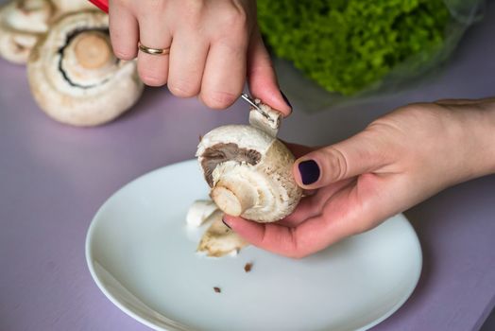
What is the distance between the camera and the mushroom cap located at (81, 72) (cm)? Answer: About 59.7 centimetres
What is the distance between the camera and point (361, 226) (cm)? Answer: About 50.0 centimetres
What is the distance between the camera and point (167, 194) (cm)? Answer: About 54.9 centimetres
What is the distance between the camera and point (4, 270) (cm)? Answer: About 50.7 centimetres
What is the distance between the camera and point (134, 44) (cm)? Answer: About 48.7 centimetres
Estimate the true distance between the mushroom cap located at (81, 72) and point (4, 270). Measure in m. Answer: About 0.136 metres
